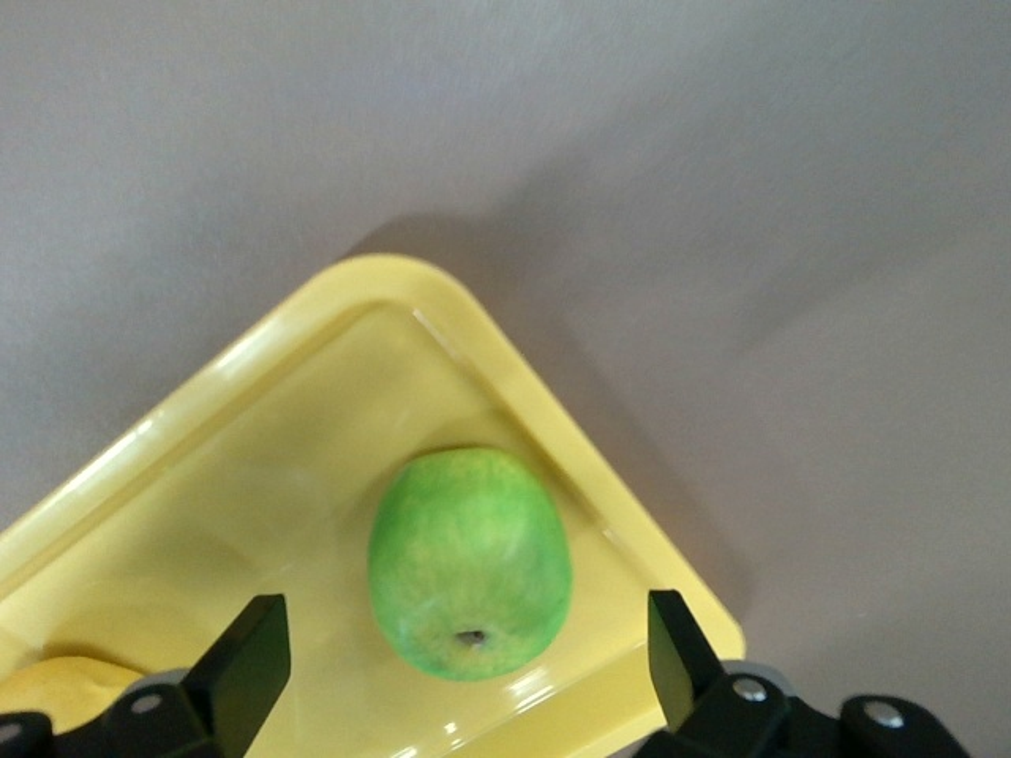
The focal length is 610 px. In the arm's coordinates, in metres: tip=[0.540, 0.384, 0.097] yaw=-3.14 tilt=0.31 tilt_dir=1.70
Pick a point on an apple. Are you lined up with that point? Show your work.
Apple: pixel (469, 561)
Spot straight below the gripper: (469, 494)
Error right in the image ≈ -0.001 m
Error up in the image ≈ -0.013 m
Image right, in the arm's axes = (cos(yaw), sin(yaw)) = (cos(-3.14), sin(-3.14)) = (-1.000, -0.002)
Image up, in the arm's axes = (-sin(yaw), cos(yaw)) = (0.002, -1.000)
Move = error right × image right + error up × image up = -0.001 × (-1.000, -0.002) + (-0.013) × (0.002, -1.000) = (0.001, 0.013) m
New position = tip + move = (0.540, 0.384) + (0.001, 0.013) = (0.541, 0.397) m
Length of the move = √(0.001² + 0.013²) = 0.013 m
Lined up (within 0.02 m)? 0.013 < 0.02, so yes
